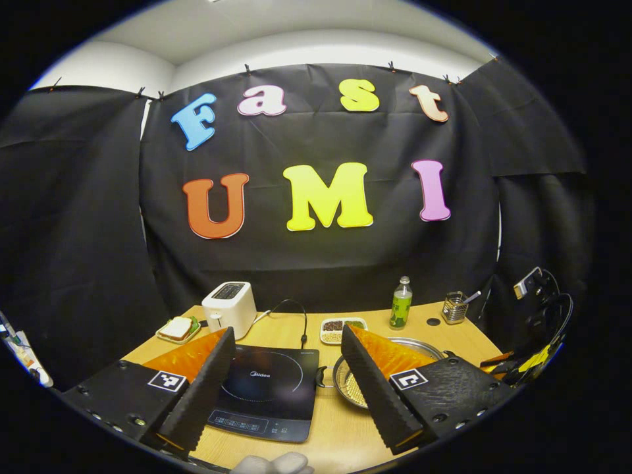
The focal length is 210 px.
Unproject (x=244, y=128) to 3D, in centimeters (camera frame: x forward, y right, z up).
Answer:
(75.6, -29.1, 53.6)

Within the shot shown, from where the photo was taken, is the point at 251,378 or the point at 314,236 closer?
the point at 251,378

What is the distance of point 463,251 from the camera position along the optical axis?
2.573ft

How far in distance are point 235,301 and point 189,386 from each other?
544 mm

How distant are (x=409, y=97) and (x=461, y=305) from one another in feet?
3.34

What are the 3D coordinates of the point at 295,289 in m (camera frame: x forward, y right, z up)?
(0.808, -0.077, -0.239)

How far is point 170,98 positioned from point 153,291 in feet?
4.03

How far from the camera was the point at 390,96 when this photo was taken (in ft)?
2.41

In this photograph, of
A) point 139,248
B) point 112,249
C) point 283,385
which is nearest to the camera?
point 283,385

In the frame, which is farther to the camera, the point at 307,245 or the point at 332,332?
the point at 307,245

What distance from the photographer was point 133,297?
0.64 metres

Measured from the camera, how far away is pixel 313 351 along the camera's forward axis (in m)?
0.47

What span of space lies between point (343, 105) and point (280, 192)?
1.763 ft

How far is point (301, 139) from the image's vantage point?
76.7 centimetres

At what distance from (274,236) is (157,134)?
0.90m

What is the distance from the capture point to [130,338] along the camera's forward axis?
0.56 meters

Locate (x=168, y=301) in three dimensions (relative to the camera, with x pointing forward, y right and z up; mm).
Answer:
(813, -720, -364)

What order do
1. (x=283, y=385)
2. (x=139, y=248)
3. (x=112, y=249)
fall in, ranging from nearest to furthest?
(x=283, y=385) → (x=112, y=249) → (x=139, y=248)

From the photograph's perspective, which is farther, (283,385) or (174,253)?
(174,253)

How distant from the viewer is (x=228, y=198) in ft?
2.55

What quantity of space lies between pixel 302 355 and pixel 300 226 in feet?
1.68

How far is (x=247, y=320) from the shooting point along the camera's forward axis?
61.8cm

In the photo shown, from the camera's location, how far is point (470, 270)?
0.79m
